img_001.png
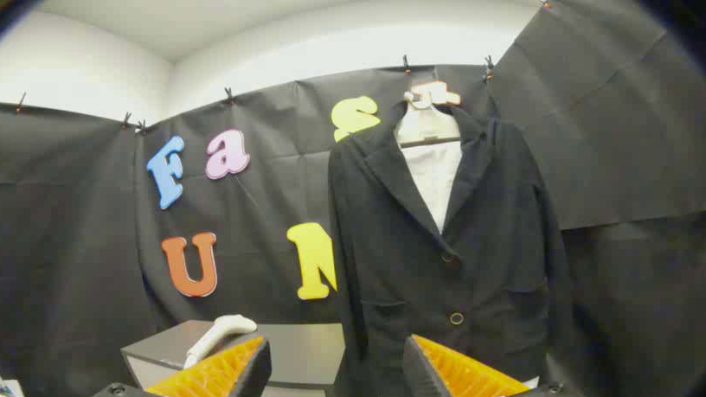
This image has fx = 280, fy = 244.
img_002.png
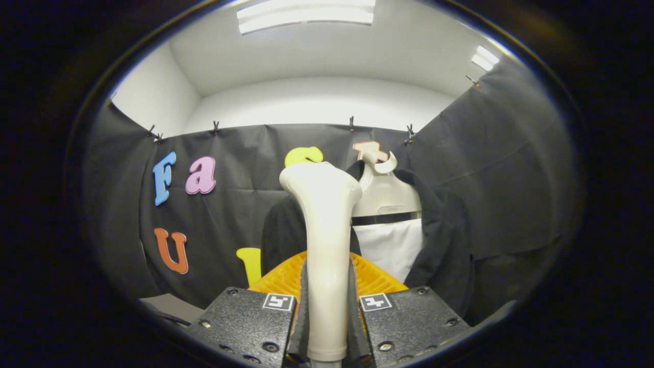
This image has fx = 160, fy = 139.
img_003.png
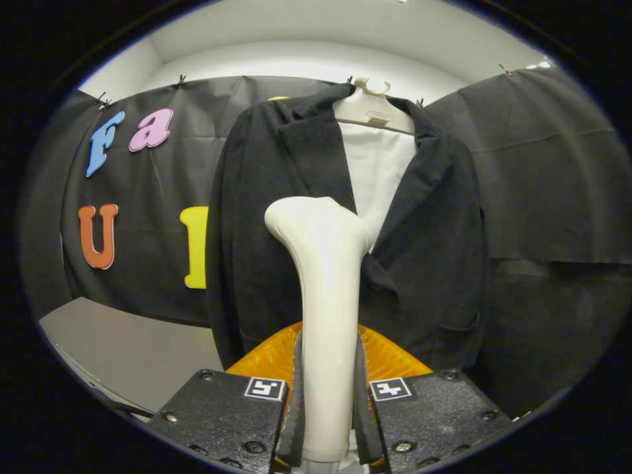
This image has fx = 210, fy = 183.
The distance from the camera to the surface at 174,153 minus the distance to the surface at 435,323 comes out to 329 mm.
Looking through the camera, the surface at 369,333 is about 118 mm away.
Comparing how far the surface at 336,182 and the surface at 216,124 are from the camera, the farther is the surface at 216,124.
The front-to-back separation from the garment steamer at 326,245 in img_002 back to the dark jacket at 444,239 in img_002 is 88 mm.
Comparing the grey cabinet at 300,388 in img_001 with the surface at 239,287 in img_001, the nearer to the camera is the grey cabinet at 300,388 in img_001.
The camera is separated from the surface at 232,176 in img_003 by 229 mm.
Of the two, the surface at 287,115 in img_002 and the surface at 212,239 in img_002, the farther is the surface at 287,115 in img_002.
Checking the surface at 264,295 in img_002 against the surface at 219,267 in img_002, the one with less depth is the surface at 264,295 in img_002.
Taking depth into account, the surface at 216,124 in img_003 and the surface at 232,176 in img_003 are 590 mm apart.
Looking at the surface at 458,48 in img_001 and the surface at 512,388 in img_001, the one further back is the surface at 458,48 in img_001.
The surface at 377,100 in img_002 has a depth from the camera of 1112 mm.
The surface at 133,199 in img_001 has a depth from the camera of 858 mm.
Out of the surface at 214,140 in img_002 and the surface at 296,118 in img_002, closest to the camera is the surface at 214,140 in img_002.
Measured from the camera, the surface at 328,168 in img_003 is 222 mm away.
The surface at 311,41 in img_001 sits 1002 mm from the camera.
